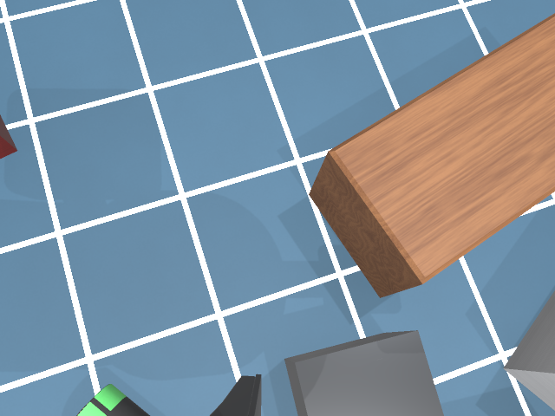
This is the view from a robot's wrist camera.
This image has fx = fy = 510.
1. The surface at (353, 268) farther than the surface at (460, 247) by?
about 0.052m
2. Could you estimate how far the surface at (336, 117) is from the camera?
about 0.235m
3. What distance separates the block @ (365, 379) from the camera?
about 0.165m
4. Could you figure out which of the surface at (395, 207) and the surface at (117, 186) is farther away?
the surface at (117, 186)
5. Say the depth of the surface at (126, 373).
about 0.201m
